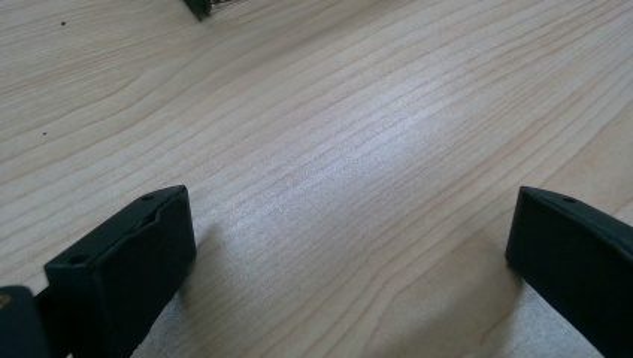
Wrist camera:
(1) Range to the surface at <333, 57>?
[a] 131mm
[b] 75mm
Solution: [a]
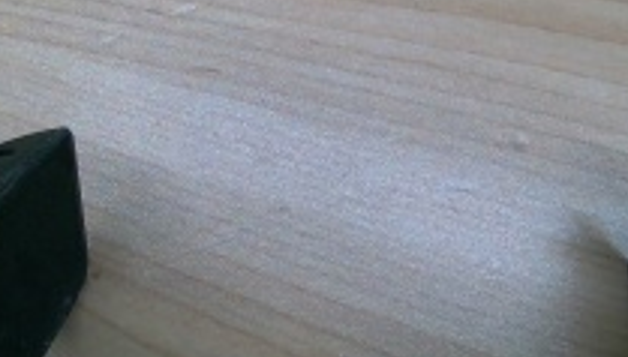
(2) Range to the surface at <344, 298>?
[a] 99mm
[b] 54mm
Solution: [a]
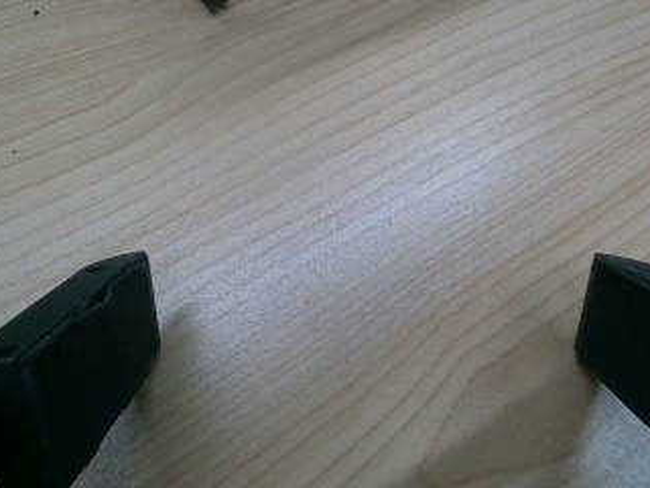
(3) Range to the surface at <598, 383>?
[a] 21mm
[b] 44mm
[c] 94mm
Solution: [c]
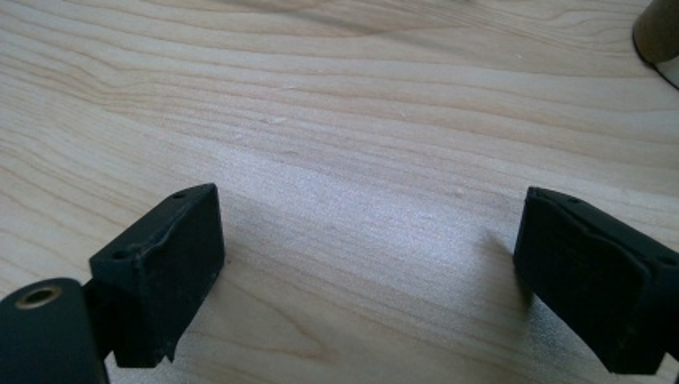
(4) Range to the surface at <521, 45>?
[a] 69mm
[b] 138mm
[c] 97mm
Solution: [b]
